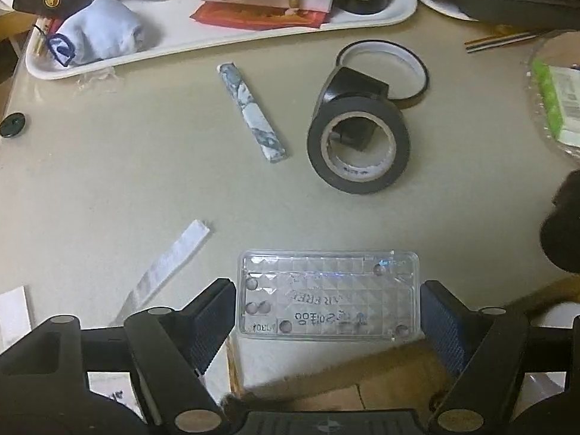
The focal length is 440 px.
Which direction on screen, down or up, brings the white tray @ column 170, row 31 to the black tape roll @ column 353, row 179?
down
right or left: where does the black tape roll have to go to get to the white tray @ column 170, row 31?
left
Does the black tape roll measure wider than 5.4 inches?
nope
